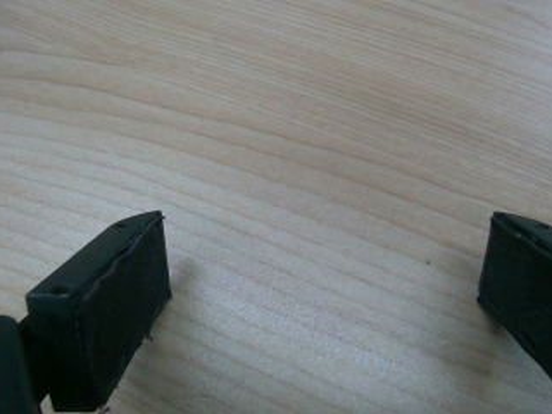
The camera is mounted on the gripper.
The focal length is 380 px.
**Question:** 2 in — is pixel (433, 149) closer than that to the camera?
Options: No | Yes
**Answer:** No

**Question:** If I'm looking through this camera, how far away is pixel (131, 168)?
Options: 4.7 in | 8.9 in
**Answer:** 4.7 in

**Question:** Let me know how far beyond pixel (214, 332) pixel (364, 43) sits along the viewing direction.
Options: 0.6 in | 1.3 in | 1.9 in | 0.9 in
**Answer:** 1.9 in

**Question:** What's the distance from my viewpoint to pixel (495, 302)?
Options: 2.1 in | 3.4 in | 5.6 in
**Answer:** 3.4 in

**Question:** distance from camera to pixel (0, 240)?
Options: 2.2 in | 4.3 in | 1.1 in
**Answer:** 4.3 in

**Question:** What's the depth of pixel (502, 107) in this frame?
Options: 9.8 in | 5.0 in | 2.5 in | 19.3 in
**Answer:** 5.0 in

